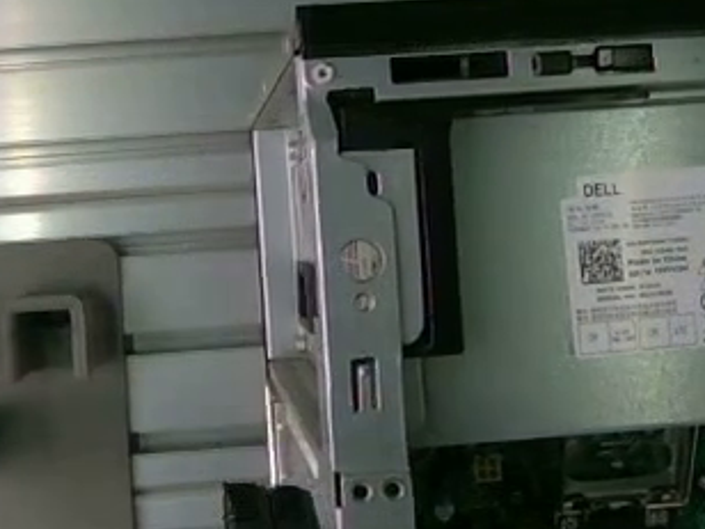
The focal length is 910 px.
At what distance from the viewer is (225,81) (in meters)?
0.364

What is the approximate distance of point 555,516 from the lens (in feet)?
1.216

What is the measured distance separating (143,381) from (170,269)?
4.6cm

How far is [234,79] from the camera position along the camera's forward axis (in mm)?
364

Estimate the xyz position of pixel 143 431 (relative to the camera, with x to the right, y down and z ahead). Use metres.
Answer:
(-0.084, 0.067, 0.363)

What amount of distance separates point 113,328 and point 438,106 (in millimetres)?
196

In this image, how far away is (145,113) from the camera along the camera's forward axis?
0.359 meters

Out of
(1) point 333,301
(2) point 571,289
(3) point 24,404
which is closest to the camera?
(1) point 333,301

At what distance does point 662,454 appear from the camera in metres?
0.370

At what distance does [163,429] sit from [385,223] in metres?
0.199

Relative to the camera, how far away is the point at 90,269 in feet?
1.159

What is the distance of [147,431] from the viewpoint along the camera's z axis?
0.364 m

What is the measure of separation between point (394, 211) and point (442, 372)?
4.1cm

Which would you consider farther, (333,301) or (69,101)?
(69,101)

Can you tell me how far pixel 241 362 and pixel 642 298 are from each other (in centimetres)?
18.4

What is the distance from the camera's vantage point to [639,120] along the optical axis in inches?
8.81

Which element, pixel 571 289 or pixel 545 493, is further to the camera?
pixel 545 493

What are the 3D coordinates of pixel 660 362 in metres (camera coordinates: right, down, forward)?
(0.071, 0.022, 0.228)

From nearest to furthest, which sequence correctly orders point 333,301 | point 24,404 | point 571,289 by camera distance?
point 333,301 → point 571,289 → point 24,404

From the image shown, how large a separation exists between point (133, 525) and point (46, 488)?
0.038 meters

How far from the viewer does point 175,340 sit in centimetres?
36.5

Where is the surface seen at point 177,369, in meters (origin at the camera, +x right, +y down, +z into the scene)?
(-0.071, 0.042, 0.364)
